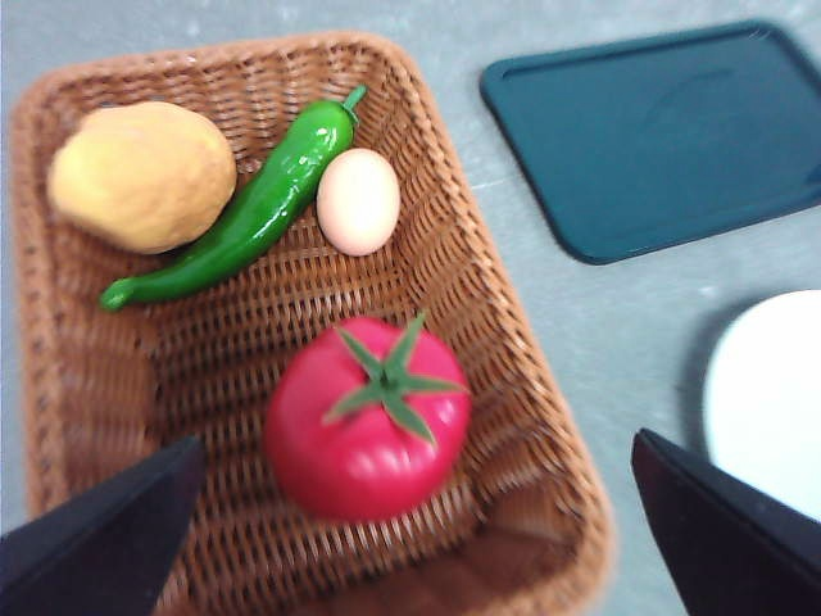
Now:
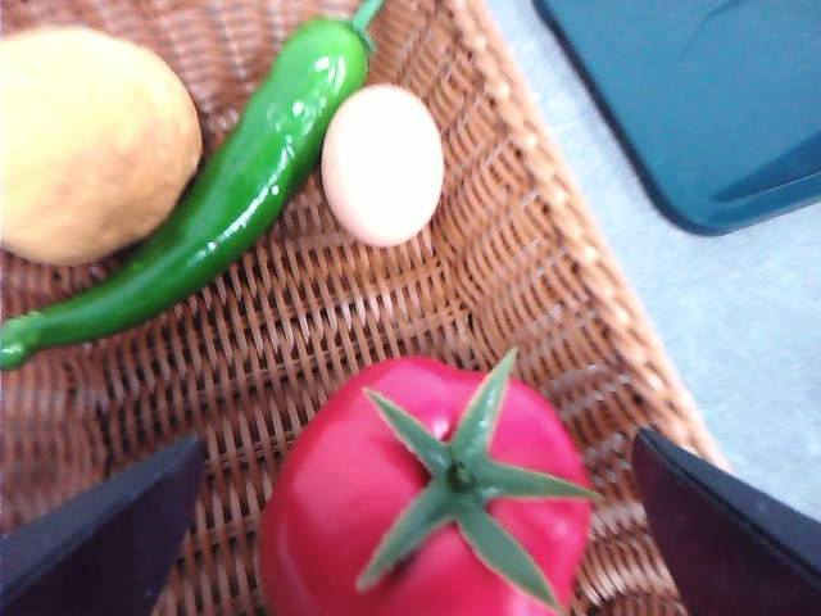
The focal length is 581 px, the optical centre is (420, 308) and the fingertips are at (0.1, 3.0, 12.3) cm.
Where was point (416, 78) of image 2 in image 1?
[386, 144]
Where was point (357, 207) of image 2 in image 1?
[339, 228]
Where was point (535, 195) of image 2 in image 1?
[456, 224]
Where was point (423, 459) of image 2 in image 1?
[366, 367]
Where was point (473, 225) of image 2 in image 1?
[419, 244]
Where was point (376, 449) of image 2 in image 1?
[339, 363]
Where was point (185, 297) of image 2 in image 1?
[218, 282]
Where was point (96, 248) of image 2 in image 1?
[166, 243]
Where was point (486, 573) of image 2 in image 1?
[397, 428]
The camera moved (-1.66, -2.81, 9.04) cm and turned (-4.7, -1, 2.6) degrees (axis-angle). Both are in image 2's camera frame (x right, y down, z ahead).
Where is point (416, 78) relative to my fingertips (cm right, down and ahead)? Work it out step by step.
In image 1: (386, 144)
Lens distortion: small
With the camera's turn undone = (386, 144) rotated by (4.7, 1, -2.6) degrees = (387, 93)
Parallax in x = 387 − 416 = -29 px
Pixels from centre = 387 − 420 = -33 px
Depth = (focal length × move right − pixels from centre × move ahead) / parallax = (581 × (-1.66) − (-33) × 9.04) / (-29) = (-964.46 − (-298.32)) / (-29) = -666.14 / (-29) = 23.0 cm
Right of the camera = (x − centre x) × depth / focal length = (416 − 420) × 23.0 / 581 = -0.2 cm
Down from the camera = (y − centre y) × depth / focal length = (78 − 308) × 23.0 / 581 = -9.1 cm
From the fingertips = (right, down, depth) − fingertips = (-0.2, -9.1, 23.0) − (0.1, 3.0, 12.3) = (-0.3, -12.1, 10.7) cm
Between the fingers? no
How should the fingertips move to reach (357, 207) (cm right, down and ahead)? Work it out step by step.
In image 1: (339, 228)
Lens distortion: small
With the camera's turn undone = (339, 228) rotated by (4.7, 1, -2.6) degrees = (344, 183)
Parallax in y = 183 − 207 = -24 px
Pixels from centre = 183 − 308 = -125 px
Depth = (focal length × move down − pixels from centre × move ahead) / parallax = (581 × (-2.81) − (-125) × 9.04) / (-24) = (-1632.61 − (-1130)) / (-24) = -502.61 / (-24) = 20.9 cm
Right of the camera = (x − centre x) × depth / focal length = (357 − 420) × 20.9 / 581 = -2.3 cm
Down from the camera = (y − centre y) × depth / focal length = (207 − 308) × 20.9 / 581 = -3.6 cm
From the fingertips = (right, down, depth) − fingertips = (-2.3, -3.6, 20.9) − (0.1, 3.0, 12.3) = (-2.4, -6.6, 8.6) cm
Between the fingers? no
